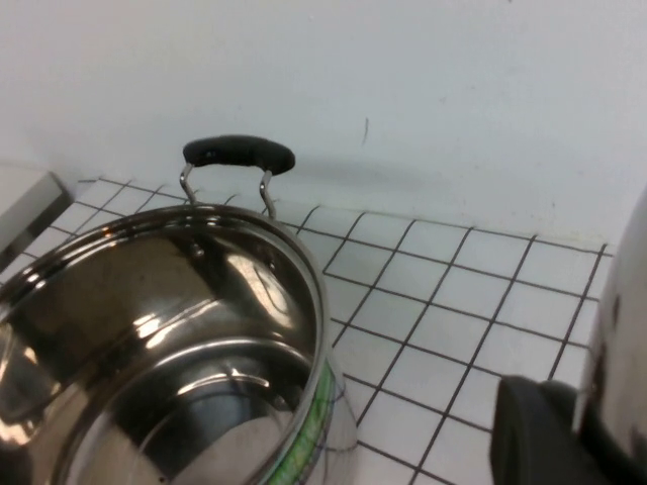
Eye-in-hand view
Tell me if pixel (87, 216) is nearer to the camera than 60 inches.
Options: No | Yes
Yes

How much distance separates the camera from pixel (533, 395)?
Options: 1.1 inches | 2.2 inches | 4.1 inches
4.1 inches

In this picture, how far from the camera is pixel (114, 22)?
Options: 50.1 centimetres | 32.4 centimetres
50.1 centimetres

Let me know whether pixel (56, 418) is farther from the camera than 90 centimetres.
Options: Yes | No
No

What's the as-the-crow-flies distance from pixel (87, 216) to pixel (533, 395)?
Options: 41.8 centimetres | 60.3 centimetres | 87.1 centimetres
60.3 centimetres

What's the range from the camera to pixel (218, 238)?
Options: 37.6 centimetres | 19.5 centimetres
37.6 centimetres

